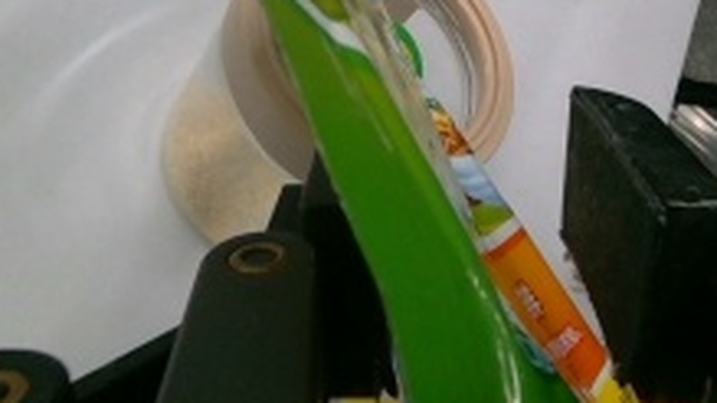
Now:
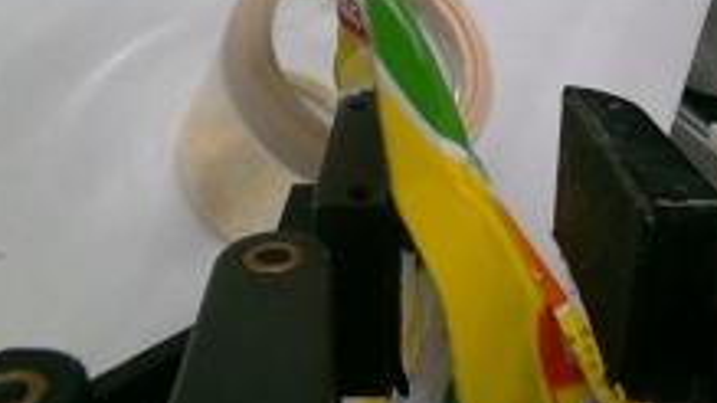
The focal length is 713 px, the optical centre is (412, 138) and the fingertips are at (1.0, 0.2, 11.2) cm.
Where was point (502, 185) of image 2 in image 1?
[505, 184]
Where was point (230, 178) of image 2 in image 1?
[221, 180]
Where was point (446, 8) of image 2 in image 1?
out of view
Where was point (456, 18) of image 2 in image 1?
[474, 10]
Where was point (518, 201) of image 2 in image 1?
[522, 200]
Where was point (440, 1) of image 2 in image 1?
out of view
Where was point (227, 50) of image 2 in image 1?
[225, 39]
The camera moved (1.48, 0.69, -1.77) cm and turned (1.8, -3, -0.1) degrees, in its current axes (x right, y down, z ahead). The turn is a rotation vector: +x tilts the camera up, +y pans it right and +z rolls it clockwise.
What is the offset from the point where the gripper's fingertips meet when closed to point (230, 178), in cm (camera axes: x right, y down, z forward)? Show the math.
Same point in image 1: (221, 180)
Lens distortion: small
Corrected for the turn = (221, 180) rotated by (-1.8, 3, 0.1) degrees = (260, 202)
Parallax in x = 260 - 230 = 30 px
Pixels from centre = 260 - 412 = -152 px
Depth = (focal length * move right - pixels from centre * move ahead) / parallax = (713 * 1.48 - (-152) * (-1.77)) / 30 = (1055.24 - 269.04) / 30 = 786.2 / 30 = 26.2 cm
Right of the camera = (x - centre x) * depth / focal length = (230 - 412) * 26.2 / 713 = -6.7 cm
Down from the camera = (y - centre y) * depth / focal length = (178 - 138) * 26.2 / 713 = 1.5 cm
Offset = (right, down, depth) - fingertips = (-6.7, 1.5, 26.2) - (1.0, 0.2, 11.2) = (-7.7, 1.3, 15.0) cm
Between the fingers? no
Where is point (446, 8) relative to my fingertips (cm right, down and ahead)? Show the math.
Same point in image 1: out of view, so can't triangulate
Depth: about 22.6 cm
Right of the camera = (x - centre x) * depth / focal length = (446 - 412) * 22.6 / 713 = 1.1 cm
Down from the camera = (y - centre y) * depth / focal length = (8 - 138) * 22.6 / 713 = -4.1 cm
Offset = (right, down, depth) - fingertips = (1.1, -4.1, 22.6) - (1.0, 0.2, 11.2) = (0.1, -4.3, 11.4) cm
Between the fingers? no
